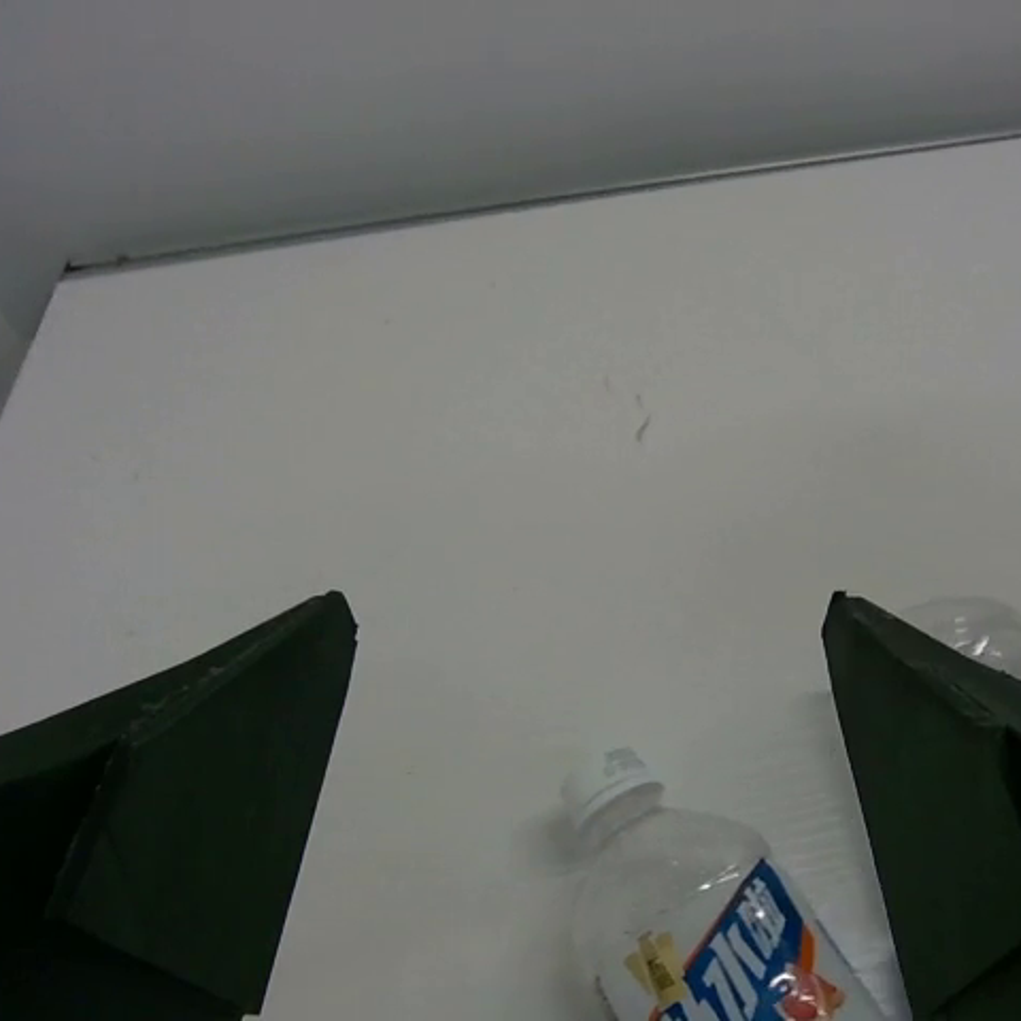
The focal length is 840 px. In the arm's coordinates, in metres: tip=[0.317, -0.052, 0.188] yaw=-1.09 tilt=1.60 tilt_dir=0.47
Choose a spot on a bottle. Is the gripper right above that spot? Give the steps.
Bottle: pixel (692, 930)
Spot straight below the gripper: (623, 860)
Gap right in the picture ≈ 0.019 m
Gap up in the picture ≈ -0.022 m
Picture right, in the arm's axes = (cos(yaw), sin(yaw)) = (cos(-1.09), sin(-1.09)) = (0.462, -0.887)
Picture up, in the arm's axes = (-sin(yaw), cos(yaw)) = (0.887, 0.462)
Move = gap right * picture right + gap up * picture up = 0.019 * (0.462, -0.887) + (-0.022) * (0.887, 0.462) = (-0.011, -0.027) m
Goal = tip + move = (0.317, -0.052) + (-0.011, -0.027) = (0.306, -0.079) m
Length of the move = sqrt((-0.011)^2 + (-0.027)^2) = 0.029 m
Lined up (within 0.02 m)? 0.029 >= 0.02, so no
